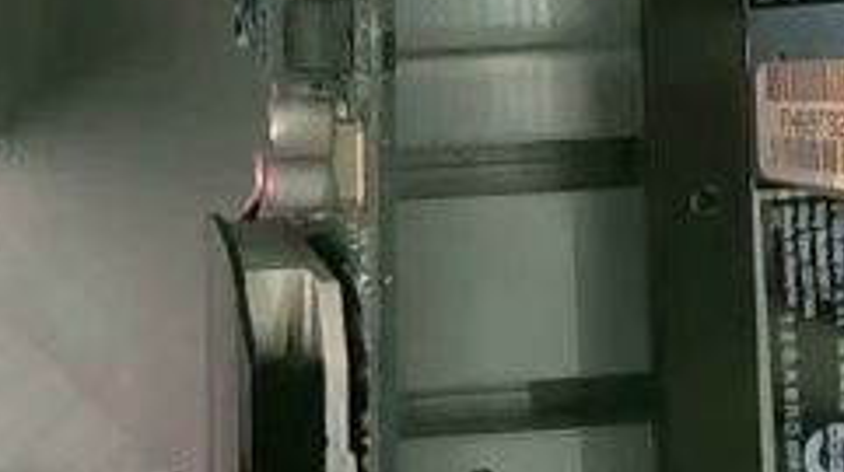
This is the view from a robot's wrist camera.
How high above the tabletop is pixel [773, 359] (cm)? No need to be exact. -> 2
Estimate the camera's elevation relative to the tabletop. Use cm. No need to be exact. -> 22
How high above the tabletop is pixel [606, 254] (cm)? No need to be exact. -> 0
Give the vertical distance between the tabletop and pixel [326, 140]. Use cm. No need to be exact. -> 8
